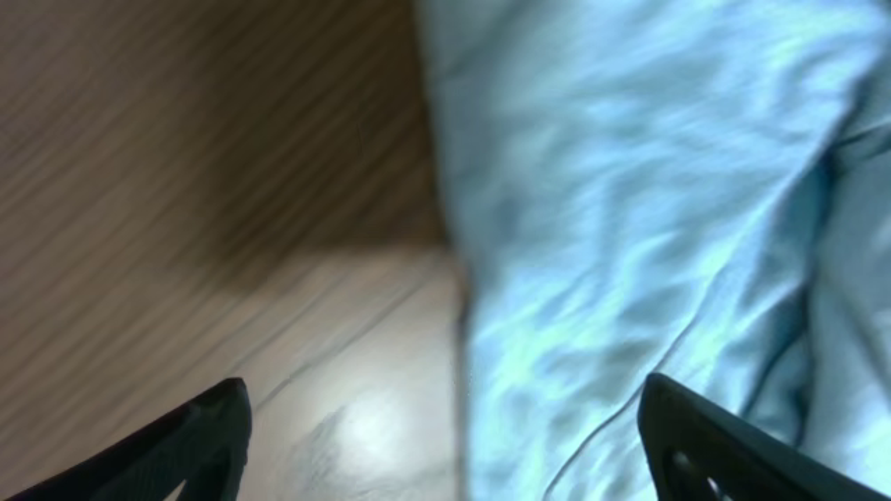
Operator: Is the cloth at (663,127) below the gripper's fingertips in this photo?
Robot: No.
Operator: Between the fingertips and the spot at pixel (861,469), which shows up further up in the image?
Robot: In the image, the fingertips appear further up.
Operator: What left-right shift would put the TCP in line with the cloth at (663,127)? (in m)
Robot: Best guess: 0.07 m right.
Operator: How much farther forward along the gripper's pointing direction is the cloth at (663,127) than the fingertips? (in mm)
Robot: 74 mm from the fingertips.
